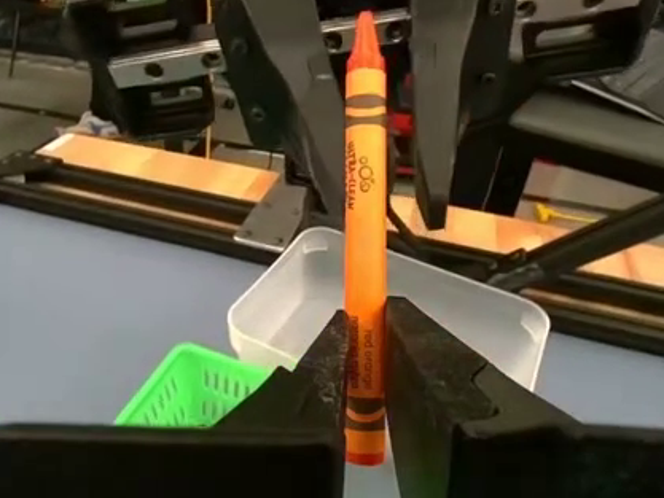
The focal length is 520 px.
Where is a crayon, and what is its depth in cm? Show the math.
Location: (367, 75)
Edges: (365, 11), (365, 465)
Size in the image = 465 - 11 = 454 px
Actual size ≈ 9.2 cm
Depth = focal length · actual size / size in the image = 520 · 9.2 / 454 = 10.5 cm
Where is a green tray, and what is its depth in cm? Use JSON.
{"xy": [201, 382], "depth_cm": 32.0}
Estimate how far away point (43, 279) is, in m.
0.441
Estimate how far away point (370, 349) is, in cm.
9.3
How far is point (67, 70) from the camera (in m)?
3.237
